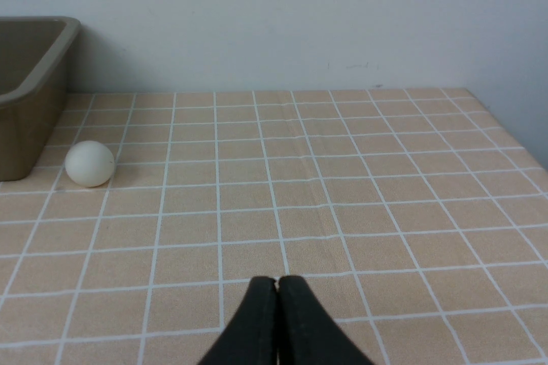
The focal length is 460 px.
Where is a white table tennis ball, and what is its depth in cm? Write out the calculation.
Location: (88, 158)
Edge pixels: (79, 184), (100, 143)
Span in the image = √((100 − 79)² + (184 − 143)²) = 46 px
Real span ≈ 4.0 cm
Distance from the camera = focal length × real span / span in the image = 460 × 4.0 / 46 = 40.0 cm
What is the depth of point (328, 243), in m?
0.354
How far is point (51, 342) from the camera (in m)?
0.285
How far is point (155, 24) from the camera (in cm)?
52.3
